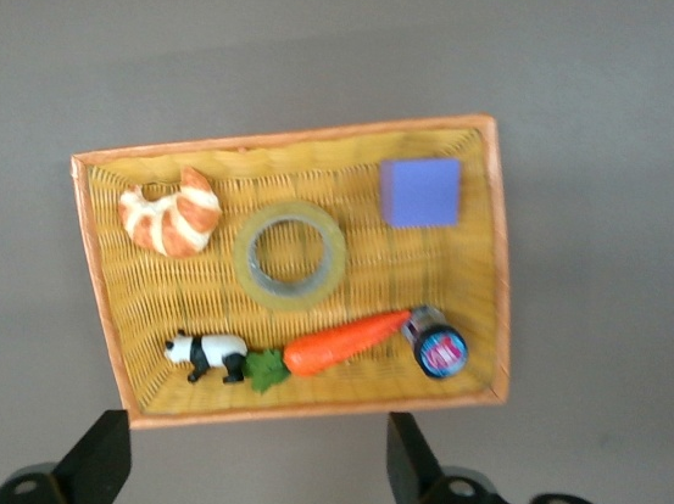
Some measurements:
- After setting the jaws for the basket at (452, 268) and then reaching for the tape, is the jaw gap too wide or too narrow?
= too wide
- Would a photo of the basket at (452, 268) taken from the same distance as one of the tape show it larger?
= yes
